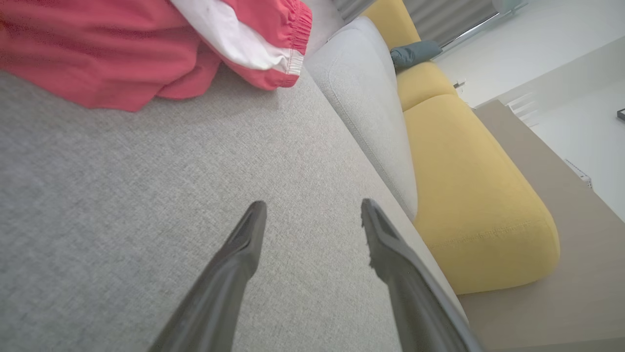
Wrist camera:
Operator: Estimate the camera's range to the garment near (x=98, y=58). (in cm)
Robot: About 10.5 cm
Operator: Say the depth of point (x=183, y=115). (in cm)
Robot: About 15.7 cm
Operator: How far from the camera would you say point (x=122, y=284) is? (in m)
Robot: About 0.106 m
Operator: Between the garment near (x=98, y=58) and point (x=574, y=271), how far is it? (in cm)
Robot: About 113.2 cm
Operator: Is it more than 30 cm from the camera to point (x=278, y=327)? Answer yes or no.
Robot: No
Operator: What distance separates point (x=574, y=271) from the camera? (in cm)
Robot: About 69.3 cm
